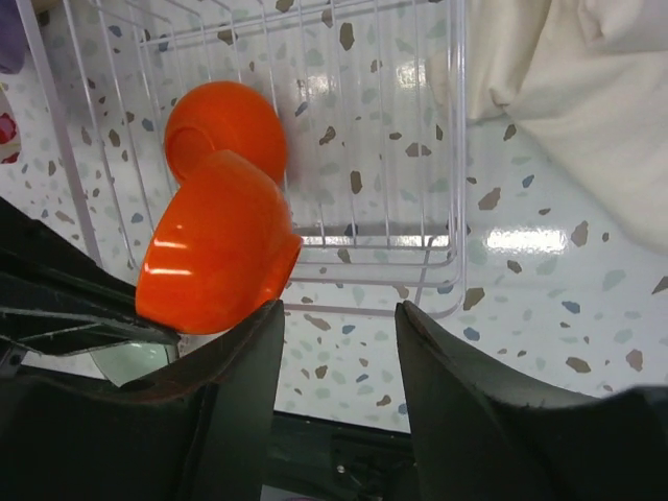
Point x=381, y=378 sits 42.8 cm from the camera.
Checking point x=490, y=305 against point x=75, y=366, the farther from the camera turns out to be point x=75, y=366.
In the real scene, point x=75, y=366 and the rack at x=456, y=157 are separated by 59.7 cm, point to point.
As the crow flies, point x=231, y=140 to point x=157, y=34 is 16.8 cm.
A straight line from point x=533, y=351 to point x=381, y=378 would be 15.1 cm long.
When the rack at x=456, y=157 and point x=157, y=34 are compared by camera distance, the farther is point x=157, y=34.
